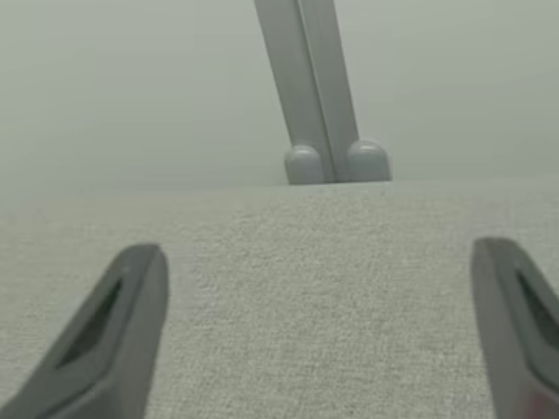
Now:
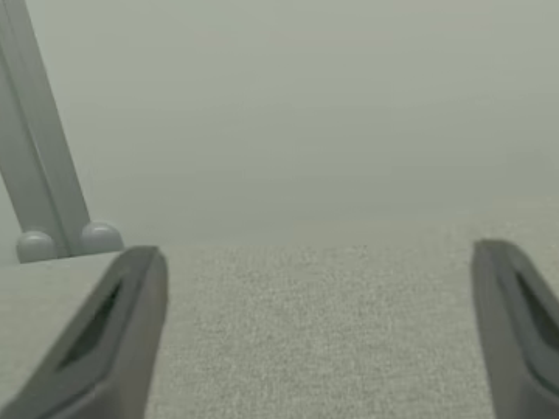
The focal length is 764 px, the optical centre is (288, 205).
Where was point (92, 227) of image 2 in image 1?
[359, 145]
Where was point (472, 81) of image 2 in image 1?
out of view
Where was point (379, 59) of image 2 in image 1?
out of view
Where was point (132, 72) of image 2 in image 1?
out of view
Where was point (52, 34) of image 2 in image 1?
out of view
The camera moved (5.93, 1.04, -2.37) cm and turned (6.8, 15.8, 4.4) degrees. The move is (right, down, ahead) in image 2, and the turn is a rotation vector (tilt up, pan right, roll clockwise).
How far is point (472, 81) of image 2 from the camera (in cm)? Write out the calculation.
Same point in image 1: out of view, so can't triangulate
Estimated depth ~ 69.4 cm
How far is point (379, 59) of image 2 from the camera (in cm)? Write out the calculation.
Same point in image 1: out of view, so can't triangulate
Estimated depth ~ 68.6 cm
